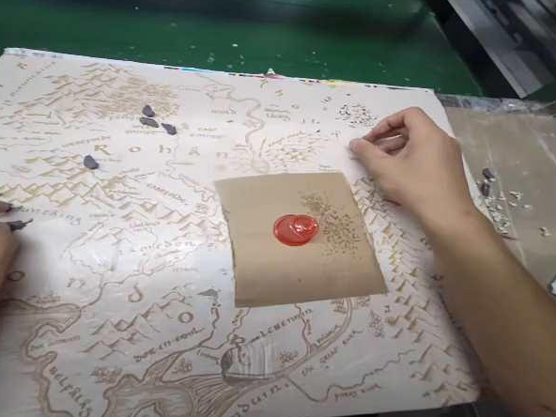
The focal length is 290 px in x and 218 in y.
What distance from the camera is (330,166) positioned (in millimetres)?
330

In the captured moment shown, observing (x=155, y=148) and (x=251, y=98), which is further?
(x=251, y=98)

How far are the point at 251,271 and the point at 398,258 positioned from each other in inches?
5.85

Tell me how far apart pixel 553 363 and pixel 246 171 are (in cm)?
28.4

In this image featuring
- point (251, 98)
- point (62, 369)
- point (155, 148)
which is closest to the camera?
point (62, 369)

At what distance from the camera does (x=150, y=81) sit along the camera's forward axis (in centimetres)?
30.5

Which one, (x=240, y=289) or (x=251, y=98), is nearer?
(x=240, y=289)

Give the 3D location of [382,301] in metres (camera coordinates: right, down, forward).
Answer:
(0.091, 0.107, 0.296)

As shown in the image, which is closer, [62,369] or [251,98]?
[62,369]

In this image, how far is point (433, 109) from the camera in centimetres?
40.4

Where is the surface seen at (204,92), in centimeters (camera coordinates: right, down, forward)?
(-8.7, -18.2, 31.8)

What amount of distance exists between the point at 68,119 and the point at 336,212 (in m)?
0.303

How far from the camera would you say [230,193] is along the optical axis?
28.9 cm

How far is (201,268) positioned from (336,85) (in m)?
0.339

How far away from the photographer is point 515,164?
1.346 ft

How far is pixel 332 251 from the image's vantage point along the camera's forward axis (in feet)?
0.963

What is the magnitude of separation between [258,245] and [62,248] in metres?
0.168

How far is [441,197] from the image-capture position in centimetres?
25.8

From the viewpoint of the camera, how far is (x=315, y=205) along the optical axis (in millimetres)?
303

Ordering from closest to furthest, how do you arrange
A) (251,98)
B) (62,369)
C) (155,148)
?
(62,369) → (155,148) → (251,98)

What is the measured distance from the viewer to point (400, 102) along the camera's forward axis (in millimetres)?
392

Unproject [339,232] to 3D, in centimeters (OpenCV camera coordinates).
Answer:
(5.8, 2.8, 30.2)

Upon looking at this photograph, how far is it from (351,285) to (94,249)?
0.228m
